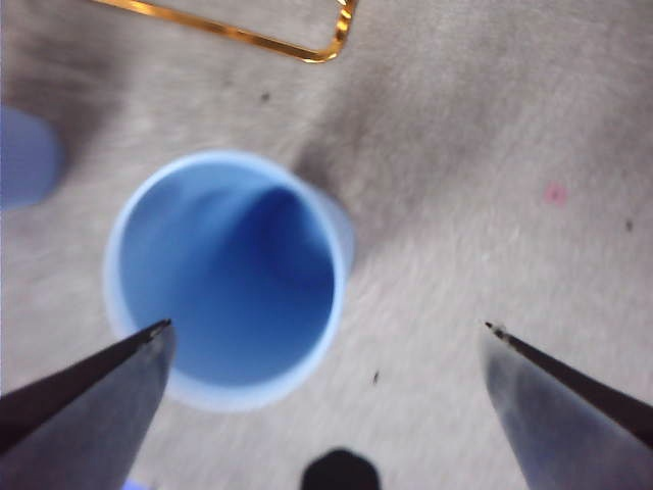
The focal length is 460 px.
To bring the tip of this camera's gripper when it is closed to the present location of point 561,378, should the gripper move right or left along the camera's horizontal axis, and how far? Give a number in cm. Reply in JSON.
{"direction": "right", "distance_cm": 4.8}

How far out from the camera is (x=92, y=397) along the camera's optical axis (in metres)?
0.091

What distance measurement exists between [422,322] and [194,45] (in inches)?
7.83

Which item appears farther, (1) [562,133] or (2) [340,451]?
(2) [340,451]

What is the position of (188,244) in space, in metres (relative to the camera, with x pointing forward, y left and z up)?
(0.195, 0.062, 0.000)

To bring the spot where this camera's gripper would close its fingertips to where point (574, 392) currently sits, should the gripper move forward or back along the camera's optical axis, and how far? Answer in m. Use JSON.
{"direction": "back", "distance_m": 0.029}

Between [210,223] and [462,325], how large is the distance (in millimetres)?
140

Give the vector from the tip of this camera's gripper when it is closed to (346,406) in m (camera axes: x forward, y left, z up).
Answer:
(0.141, -0.006, -0.064)

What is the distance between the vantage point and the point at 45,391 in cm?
8.6

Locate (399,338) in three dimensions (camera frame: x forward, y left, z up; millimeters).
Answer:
(253, -36, -52)

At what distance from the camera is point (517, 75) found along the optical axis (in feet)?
0.742

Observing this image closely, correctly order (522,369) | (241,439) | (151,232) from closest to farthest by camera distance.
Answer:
(522,369) → (151,232) → (241,439)

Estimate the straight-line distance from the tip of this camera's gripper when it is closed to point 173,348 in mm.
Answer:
46

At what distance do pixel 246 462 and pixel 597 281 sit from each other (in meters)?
0.223

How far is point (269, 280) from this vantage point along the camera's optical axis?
252 mm

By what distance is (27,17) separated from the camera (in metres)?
0.278

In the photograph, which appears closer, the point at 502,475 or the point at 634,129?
the point at 634,129

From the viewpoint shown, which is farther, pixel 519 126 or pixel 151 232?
pixel 519 126

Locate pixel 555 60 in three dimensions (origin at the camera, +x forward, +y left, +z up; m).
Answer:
(0.222, -0.106, 0.088)

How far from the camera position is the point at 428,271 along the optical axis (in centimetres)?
24.6

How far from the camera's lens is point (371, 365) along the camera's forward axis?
0.847ft

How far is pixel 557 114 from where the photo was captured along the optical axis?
8.84 inches

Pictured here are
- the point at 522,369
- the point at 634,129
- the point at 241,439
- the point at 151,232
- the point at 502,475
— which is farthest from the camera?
the point at 241,439

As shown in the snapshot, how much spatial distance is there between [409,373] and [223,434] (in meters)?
0.121

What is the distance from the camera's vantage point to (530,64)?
0.737 ft

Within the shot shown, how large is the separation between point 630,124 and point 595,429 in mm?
184

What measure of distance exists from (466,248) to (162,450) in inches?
8.82
